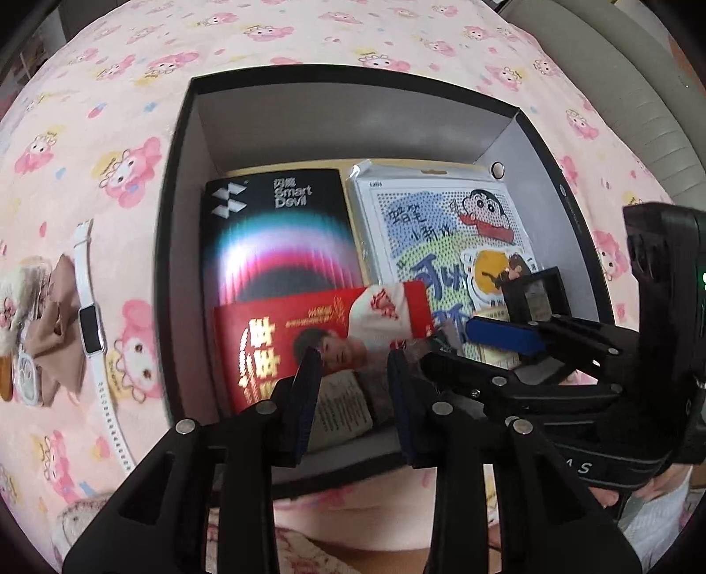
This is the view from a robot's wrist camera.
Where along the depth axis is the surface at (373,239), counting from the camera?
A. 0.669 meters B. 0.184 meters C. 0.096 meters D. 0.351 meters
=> B.
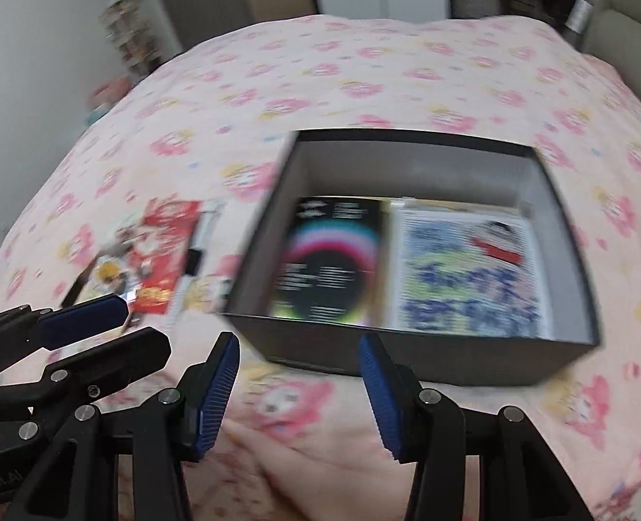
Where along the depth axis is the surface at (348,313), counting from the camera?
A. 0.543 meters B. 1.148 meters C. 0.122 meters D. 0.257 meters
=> D.
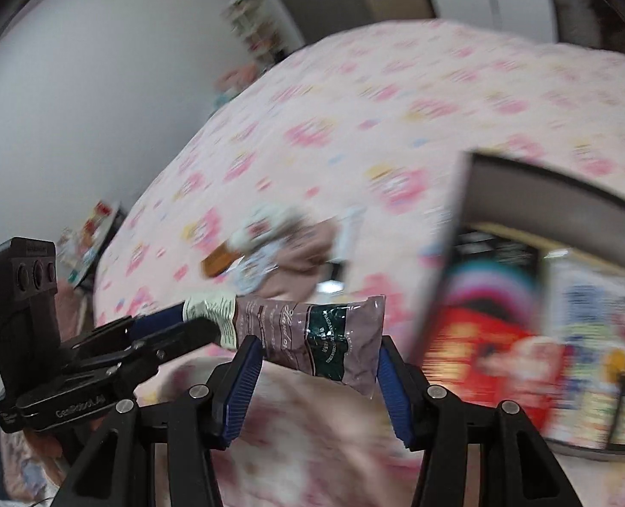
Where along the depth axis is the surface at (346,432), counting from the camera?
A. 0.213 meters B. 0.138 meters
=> A.
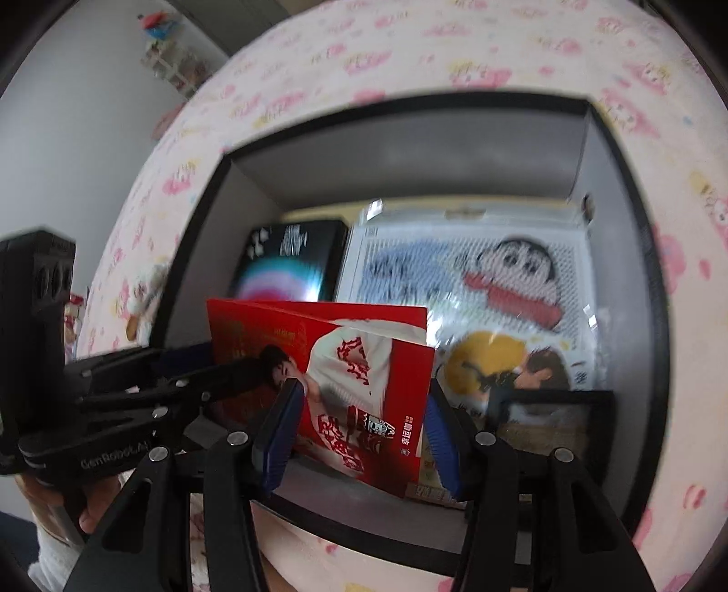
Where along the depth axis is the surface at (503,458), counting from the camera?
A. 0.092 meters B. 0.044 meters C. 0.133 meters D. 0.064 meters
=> D.
